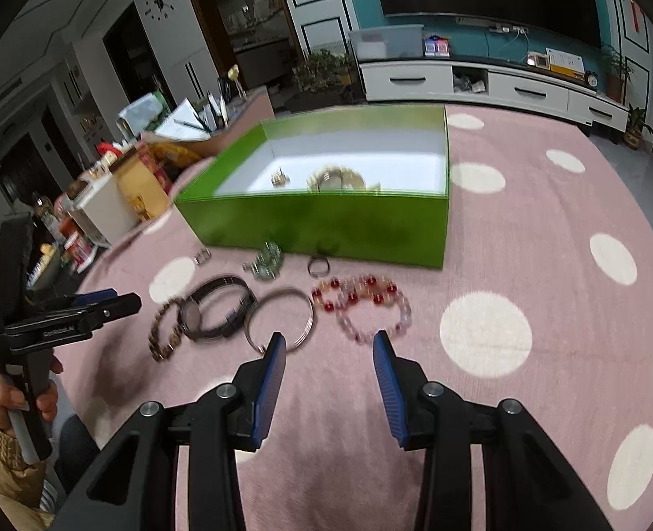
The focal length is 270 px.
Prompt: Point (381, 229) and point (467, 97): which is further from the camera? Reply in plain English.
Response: Seen from the camera, of point (381, 229) and point (467, 97) the further one is point (467, 97).

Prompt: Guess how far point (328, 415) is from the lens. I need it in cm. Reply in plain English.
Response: Point (328, 415) sits 15.8 centimetres from the camera.

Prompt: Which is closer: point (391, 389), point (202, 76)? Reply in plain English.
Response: From the camera's viewpoint, the closer of point (391, 389) and point (202, 76) is point (391, 389).

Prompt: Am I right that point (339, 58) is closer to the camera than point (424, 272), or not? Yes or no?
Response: No

